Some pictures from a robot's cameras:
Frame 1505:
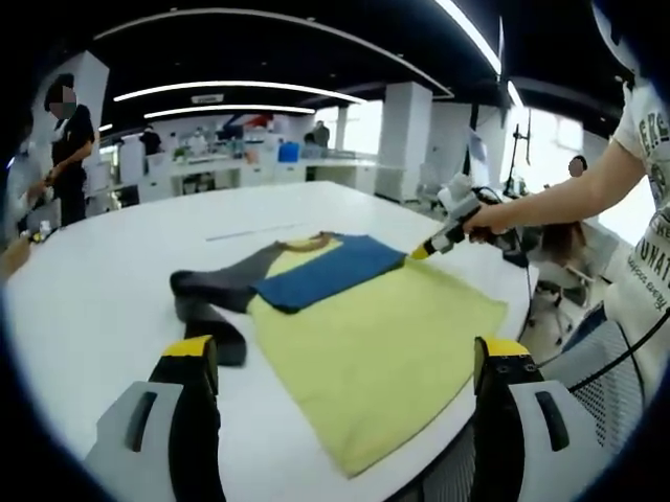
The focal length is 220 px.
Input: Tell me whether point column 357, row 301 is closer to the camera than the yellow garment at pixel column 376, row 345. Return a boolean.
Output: false
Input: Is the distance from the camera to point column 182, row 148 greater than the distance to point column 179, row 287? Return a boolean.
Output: true
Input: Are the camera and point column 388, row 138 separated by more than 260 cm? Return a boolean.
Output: true
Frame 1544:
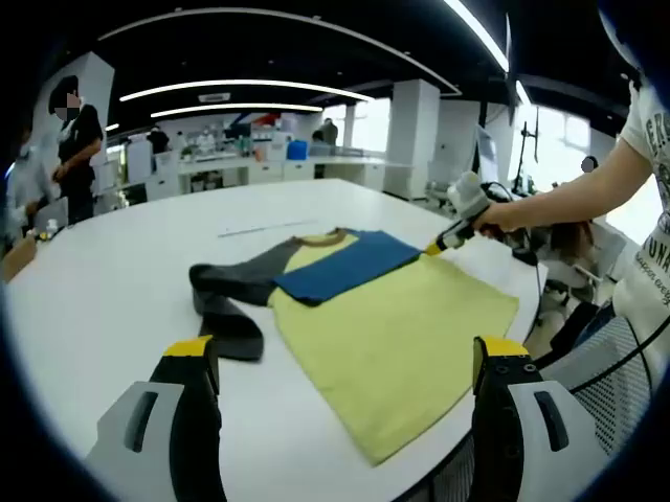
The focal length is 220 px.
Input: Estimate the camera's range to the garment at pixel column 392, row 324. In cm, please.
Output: 28 cm
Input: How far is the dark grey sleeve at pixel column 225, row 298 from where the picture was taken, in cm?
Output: 28 cm
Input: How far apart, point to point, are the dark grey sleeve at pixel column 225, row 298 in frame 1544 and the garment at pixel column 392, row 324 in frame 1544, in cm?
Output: 24 cm
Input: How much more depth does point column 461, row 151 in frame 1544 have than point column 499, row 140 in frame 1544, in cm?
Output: 74 cm
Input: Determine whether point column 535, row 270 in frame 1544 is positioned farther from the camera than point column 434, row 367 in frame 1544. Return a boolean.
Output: true
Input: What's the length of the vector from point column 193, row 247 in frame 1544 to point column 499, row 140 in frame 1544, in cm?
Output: 510 cm
